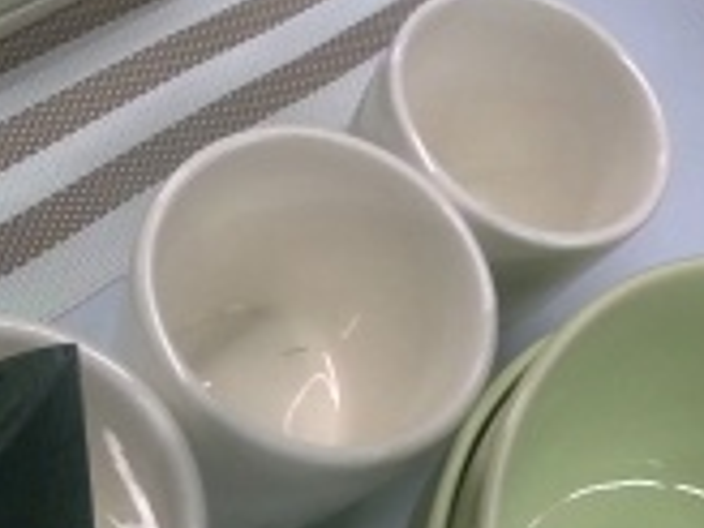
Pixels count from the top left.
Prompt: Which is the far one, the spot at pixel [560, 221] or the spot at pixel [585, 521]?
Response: spot at pixel [560, 221]

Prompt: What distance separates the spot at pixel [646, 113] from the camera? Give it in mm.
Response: 202

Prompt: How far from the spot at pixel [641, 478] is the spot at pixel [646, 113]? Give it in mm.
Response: 77

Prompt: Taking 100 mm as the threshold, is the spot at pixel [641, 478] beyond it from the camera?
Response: Yep.

